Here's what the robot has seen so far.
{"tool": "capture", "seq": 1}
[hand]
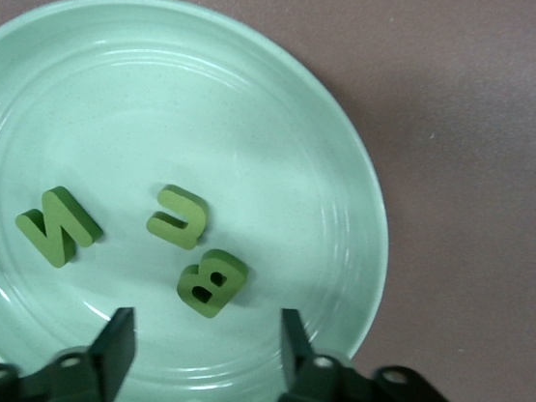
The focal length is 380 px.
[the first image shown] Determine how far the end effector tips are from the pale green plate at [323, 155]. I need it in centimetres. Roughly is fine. 9
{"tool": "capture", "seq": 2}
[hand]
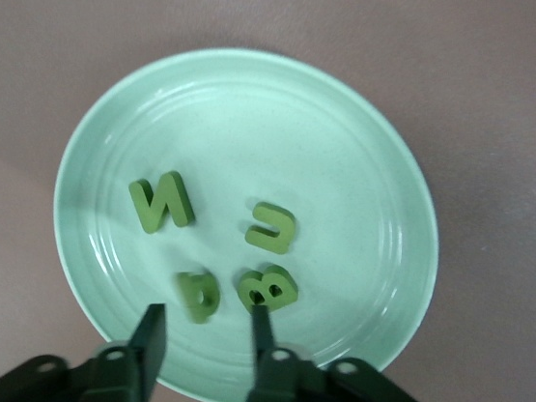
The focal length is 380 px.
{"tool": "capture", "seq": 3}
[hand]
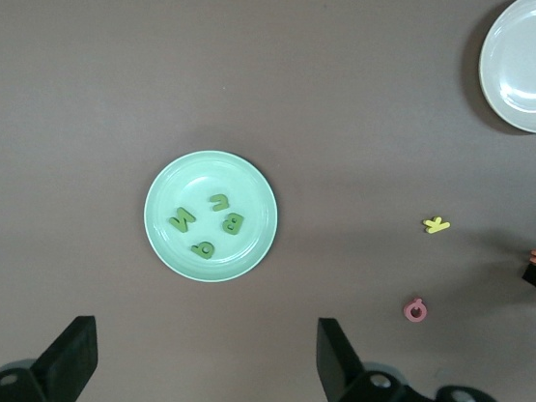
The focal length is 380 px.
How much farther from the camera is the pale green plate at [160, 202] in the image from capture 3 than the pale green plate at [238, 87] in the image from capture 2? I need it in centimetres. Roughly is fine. 39
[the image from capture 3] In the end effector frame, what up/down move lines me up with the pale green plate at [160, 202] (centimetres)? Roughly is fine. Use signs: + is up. +2
